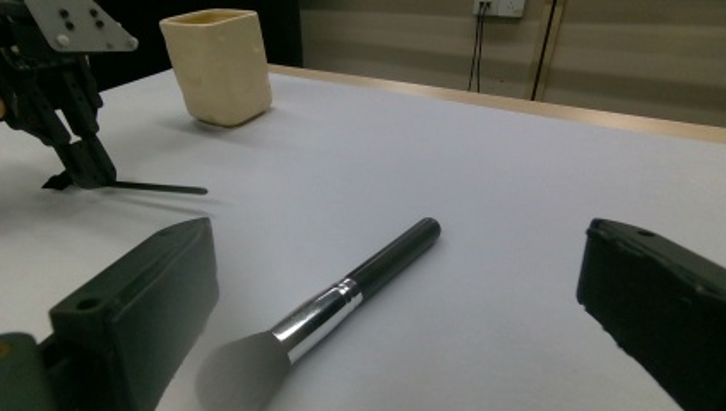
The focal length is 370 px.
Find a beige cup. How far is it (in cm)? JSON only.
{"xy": [213, 38], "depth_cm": 35.9}
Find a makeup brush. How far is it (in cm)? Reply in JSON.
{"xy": [245, 369], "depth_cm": 17.1}
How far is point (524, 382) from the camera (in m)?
0.17
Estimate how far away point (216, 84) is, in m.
0.38
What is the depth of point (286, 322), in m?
0.18
